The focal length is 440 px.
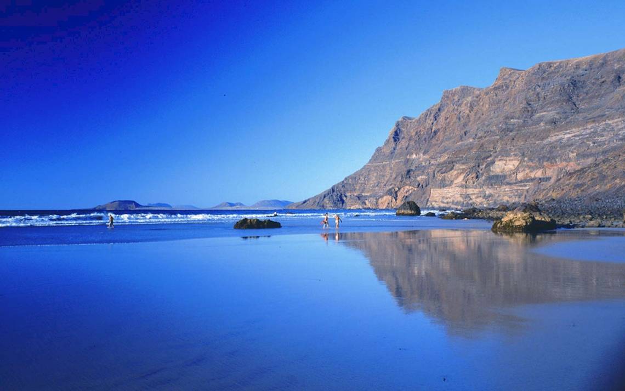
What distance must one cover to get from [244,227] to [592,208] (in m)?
34.2

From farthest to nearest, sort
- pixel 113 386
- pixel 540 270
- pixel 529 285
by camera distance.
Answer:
pixel 540 270 → pixel 529 285 → pixel 113 386

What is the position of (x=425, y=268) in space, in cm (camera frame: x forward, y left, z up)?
(1143, -295, -192)

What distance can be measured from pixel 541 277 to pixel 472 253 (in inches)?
185

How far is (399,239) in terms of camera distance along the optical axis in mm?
21453

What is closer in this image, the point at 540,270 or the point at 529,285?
the point at 529,285

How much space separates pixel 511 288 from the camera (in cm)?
879

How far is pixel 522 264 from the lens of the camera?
12.2m

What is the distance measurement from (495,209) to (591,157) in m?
26.8

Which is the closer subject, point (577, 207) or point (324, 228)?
point (324, 228)

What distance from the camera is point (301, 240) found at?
22.8 meters

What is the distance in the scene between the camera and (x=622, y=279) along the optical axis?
9.76 metres

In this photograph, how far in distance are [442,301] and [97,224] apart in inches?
1812

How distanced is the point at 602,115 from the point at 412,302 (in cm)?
8996

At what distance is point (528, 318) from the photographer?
6.57m

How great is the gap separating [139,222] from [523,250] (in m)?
45.4

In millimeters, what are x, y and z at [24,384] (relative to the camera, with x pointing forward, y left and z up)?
(4293, 2832, -1859)

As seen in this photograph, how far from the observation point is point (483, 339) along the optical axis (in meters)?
5.55

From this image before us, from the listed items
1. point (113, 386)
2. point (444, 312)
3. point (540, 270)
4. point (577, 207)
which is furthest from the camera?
point (577, 207)

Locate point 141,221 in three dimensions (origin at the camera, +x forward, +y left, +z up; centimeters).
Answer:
(5275, 2062, -318)

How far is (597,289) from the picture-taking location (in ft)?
28.7

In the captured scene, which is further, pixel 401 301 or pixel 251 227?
pixel 251 227

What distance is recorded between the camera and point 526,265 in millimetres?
11977
